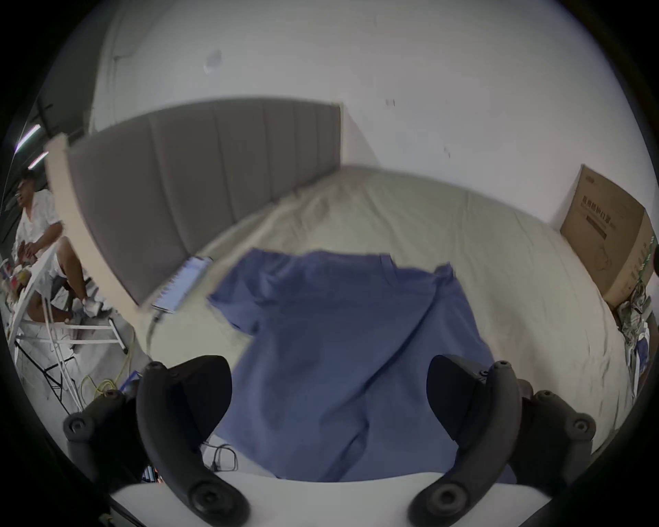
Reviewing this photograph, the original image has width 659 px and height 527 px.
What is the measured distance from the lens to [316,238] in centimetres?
42.8

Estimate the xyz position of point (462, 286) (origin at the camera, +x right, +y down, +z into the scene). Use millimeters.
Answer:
(255, 43, 317)

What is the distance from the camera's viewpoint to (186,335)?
0.234m

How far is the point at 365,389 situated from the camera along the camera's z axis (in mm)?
190

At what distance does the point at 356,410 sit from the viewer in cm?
17.1

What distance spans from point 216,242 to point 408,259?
43.8 cm

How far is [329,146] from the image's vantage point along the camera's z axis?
2.684 ft

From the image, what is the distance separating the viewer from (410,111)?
2.421 ft

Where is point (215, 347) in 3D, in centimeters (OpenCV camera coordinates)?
(-16.0, 11.6, 22.5)

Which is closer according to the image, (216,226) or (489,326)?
(489,326)

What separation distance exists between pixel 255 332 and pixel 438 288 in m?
0.303

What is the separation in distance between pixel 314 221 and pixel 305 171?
0.341 meters

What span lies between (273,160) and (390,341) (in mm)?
566

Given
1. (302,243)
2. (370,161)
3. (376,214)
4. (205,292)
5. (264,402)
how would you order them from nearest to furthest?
(264,402) < (205,292) < (302,243) < (376,214) < (370,161)

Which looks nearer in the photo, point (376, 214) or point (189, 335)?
point (189, 335)

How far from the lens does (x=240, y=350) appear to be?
0.738 feet

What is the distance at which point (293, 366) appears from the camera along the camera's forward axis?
205 mm

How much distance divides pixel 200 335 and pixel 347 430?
9.35 inches

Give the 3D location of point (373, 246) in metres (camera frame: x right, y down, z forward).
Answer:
(0.093, -0.038, 0.406)

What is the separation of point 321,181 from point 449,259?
1.944 feet

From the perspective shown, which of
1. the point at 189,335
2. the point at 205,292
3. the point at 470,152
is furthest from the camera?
the point at 470,152

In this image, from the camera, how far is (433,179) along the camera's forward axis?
0.874 meters
